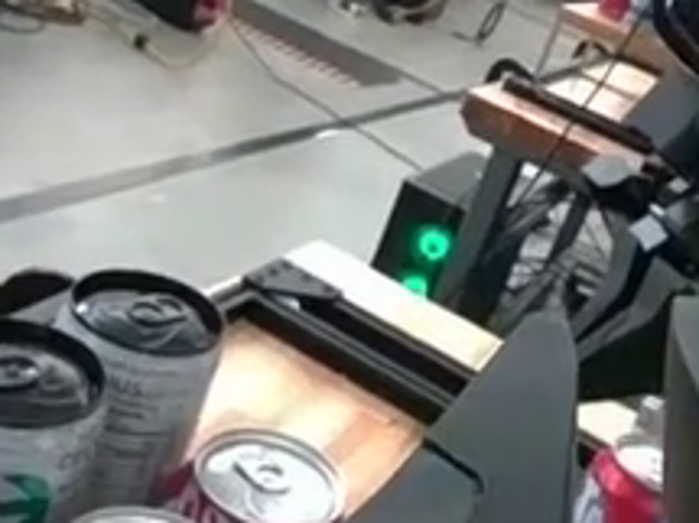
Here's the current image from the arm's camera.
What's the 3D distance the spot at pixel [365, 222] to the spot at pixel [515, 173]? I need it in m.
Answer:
1.592 m
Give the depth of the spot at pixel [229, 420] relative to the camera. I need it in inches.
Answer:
27.6 in
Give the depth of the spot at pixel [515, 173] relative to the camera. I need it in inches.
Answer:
75.1 in
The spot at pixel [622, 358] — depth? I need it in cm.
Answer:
41.6 cm
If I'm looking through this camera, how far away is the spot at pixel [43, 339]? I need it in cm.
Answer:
34.5 cm
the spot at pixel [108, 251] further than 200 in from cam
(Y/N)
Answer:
N
